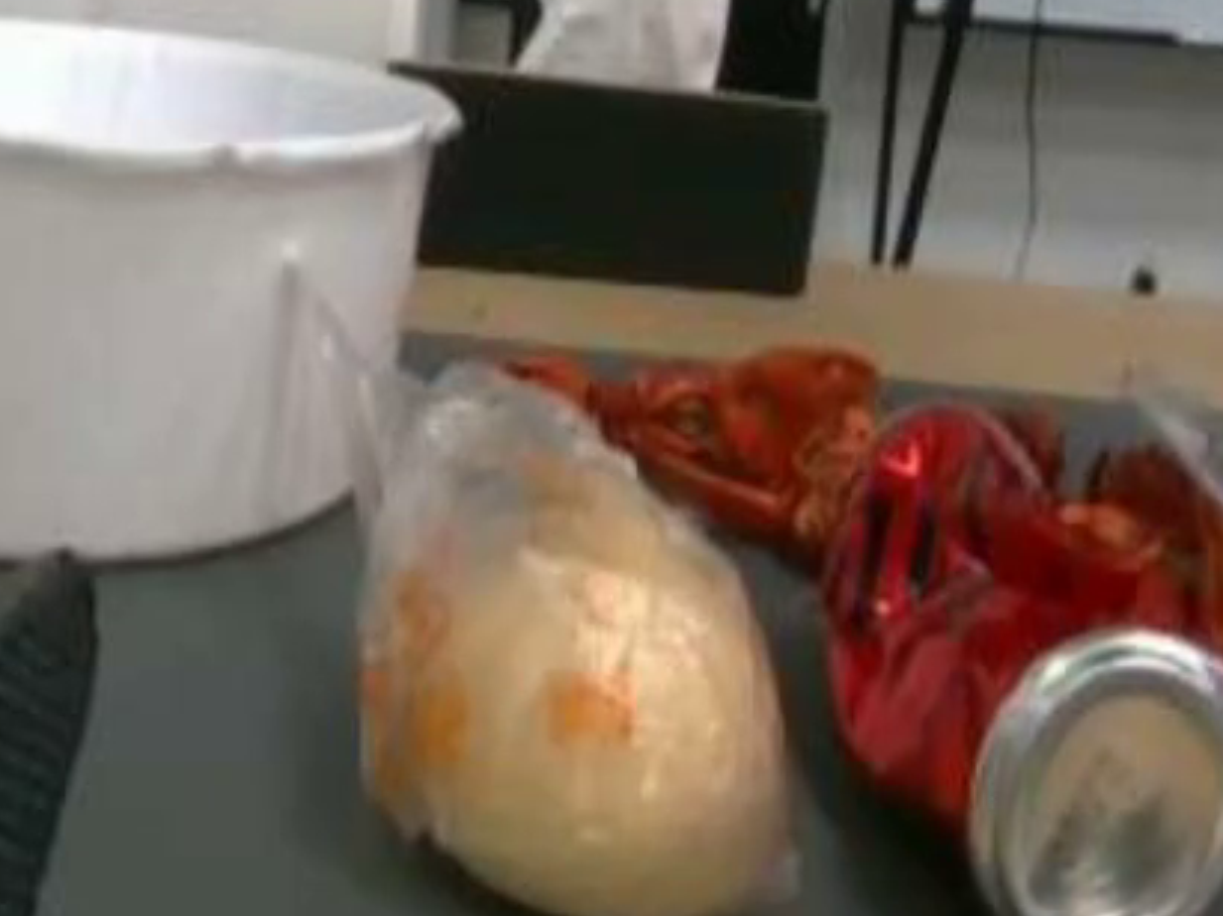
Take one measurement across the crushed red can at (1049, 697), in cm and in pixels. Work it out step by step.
Actual span ≈ 11.7 cm
Edges: (858, 482), (1220, 888)
Span in pixels = √((1220 - 858)² + (888 - 482)²) = 544 px
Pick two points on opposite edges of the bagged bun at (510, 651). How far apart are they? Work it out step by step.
Actual span ≈ 7.4 cm
Edges: (364, 651), (763, 651)
Span in pixels = 763 - 364 = 399 px
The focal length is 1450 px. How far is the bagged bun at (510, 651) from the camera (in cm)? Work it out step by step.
Distance from the camera = focal length · actual span / span in pixels = 1450 · 7.4 / 399 = 26.9 cm
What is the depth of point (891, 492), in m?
0.352
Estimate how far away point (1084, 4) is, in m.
2.590
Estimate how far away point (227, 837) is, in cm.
28.2
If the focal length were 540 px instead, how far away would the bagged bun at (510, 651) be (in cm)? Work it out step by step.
Distance from the camera = focal length · actual span / span in pixels = 540 · 7.4 / 399 = 10.0 cm
